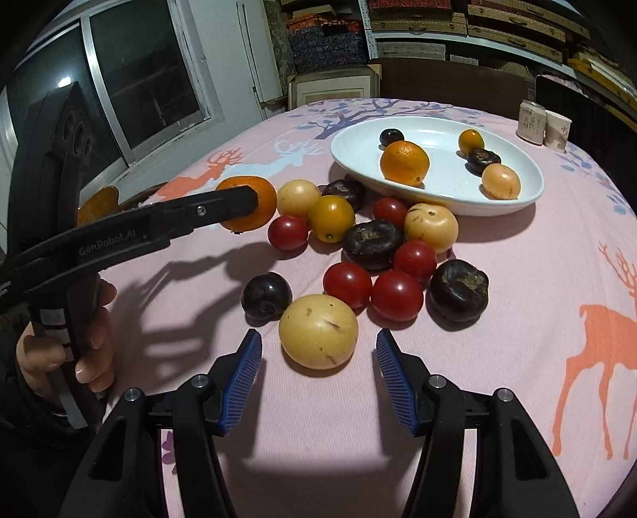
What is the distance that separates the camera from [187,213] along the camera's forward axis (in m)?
0.107

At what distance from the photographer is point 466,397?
69 mm

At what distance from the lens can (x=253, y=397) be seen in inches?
4.89

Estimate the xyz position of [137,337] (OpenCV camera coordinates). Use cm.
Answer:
(-15.8, 5.6, 16.3)

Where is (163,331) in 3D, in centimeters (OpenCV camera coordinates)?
(-12.7, 4.8, 16.5)

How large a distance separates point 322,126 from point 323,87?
116.5cm

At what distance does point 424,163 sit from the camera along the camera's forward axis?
7.50 inches

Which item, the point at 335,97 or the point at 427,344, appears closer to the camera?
the point at 427,344

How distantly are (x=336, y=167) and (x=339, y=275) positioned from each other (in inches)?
7.92

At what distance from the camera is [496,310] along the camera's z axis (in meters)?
0.131

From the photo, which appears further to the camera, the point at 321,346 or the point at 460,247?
the point at 460,247

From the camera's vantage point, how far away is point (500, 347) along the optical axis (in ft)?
0.374

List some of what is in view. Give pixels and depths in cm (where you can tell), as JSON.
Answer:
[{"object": "yellow fruit", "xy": [319, 337], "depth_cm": 11.4}, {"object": "white oval plate", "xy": [438, 187]}, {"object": "dark plum", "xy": [266, 296], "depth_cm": 14.6}]

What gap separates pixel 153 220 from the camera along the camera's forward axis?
3.06 inches

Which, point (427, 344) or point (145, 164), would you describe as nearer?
point (427, 344)

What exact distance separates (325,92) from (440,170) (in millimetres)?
1403

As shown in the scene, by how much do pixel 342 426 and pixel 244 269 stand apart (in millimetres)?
142

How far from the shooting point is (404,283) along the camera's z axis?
131 millimetres
